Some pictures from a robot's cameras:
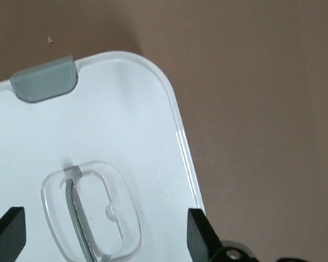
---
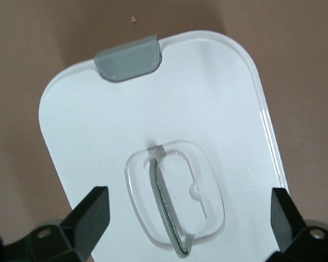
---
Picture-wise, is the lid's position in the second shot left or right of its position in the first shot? right
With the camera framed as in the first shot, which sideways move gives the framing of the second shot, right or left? left
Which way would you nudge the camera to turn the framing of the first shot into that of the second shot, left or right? left
